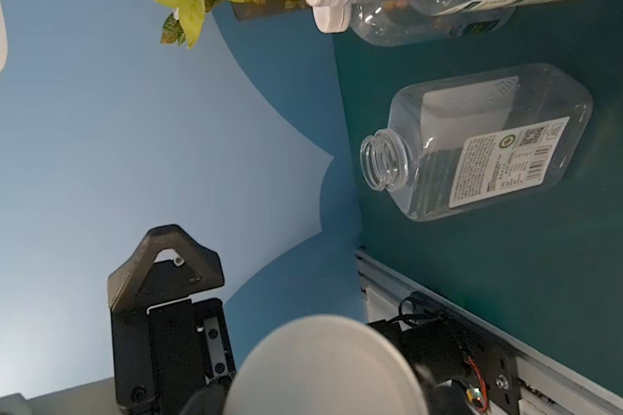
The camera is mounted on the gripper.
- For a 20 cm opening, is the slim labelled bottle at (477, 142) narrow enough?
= yep
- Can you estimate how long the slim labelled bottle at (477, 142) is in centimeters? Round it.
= 16
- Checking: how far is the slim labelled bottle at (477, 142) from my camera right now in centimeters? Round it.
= 31
